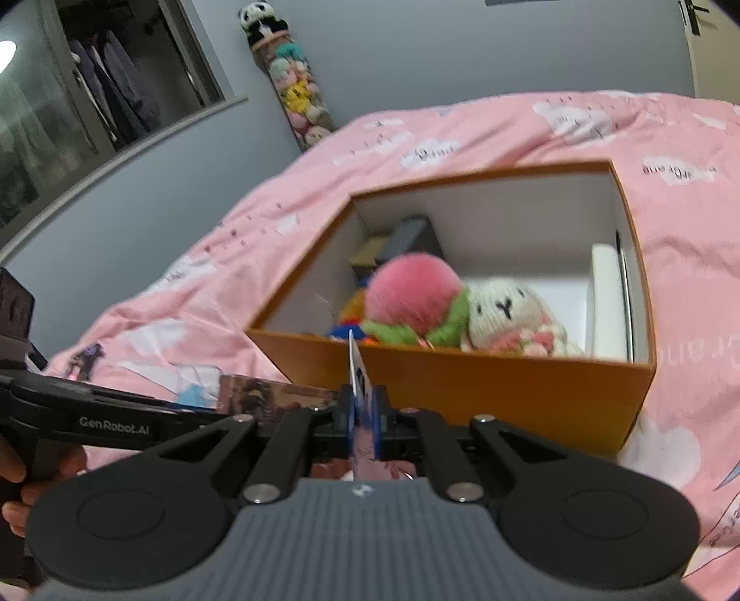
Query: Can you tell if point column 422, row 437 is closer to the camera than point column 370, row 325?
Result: yes
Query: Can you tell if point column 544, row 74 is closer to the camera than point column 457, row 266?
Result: no
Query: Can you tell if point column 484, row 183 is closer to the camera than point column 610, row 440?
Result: no
